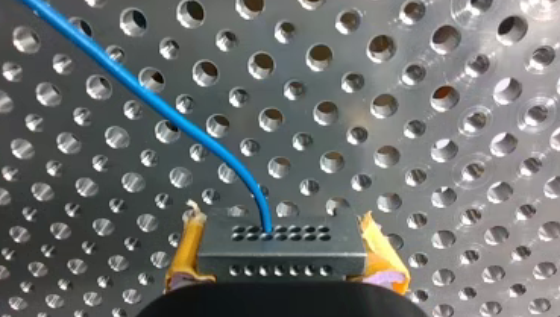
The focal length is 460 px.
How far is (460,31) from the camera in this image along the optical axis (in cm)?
14.8

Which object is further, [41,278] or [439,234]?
[41,278]

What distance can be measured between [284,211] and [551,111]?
0.102m

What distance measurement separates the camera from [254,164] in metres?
0.177

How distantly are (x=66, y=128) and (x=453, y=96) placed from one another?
0.470 ft

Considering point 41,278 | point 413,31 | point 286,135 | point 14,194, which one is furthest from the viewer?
point 41,278

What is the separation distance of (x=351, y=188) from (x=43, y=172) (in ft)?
0.409

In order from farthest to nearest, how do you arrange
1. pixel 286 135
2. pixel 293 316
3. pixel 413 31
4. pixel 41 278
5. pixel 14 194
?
pixel 41 278 > pixel 14 194 > pixel 286 135 > pixel 413 31 > pixel 293 316

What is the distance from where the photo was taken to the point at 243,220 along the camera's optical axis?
0.124 metres

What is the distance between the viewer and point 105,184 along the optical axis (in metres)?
0.186

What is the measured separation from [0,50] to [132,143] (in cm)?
5.5

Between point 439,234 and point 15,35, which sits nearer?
point 15,35

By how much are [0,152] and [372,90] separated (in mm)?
147

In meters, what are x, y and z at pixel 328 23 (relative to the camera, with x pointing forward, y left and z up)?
(0.150, -0.016, 0.044)

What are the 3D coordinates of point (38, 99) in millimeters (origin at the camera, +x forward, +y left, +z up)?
(171, 90, 22)

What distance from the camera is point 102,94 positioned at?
0.169 meters

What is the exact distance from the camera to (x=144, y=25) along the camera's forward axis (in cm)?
15.8

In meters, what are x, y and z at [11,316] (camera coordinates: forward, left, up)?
(0.228, 0.135, -0.080)

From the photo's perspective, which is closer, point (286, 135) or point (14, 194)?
point (286, 135)

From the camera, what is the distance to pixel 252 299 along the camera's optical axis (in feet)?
0.261

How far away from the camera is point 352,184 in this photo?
7.00 inches

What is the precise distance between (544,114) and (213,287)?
13.5 centimetres

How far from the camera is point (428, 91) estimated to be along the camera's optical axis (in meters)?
0.158
